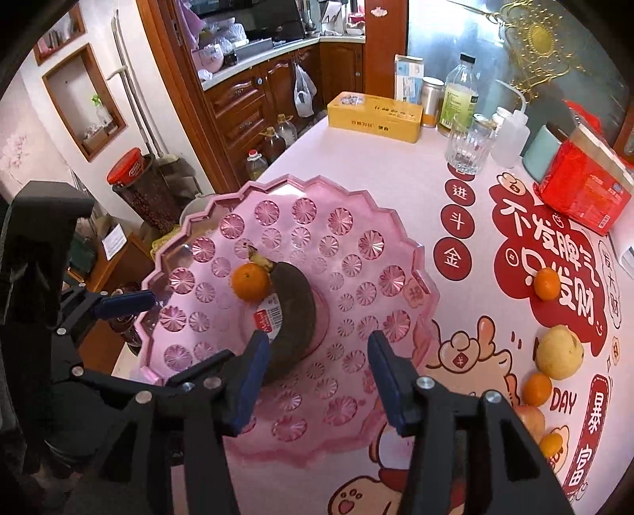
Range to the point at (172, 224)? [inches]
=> 42.0in
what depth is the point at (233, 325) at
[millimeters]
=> 245mm
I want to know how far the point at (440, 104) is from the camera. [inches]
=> 14.2in
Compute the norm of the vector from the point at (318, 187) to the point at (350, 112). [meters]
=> 0.258m
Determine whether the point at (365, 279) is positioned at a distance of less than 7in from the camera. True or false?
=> False
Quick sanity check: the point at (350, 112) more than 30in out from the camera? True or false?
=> False
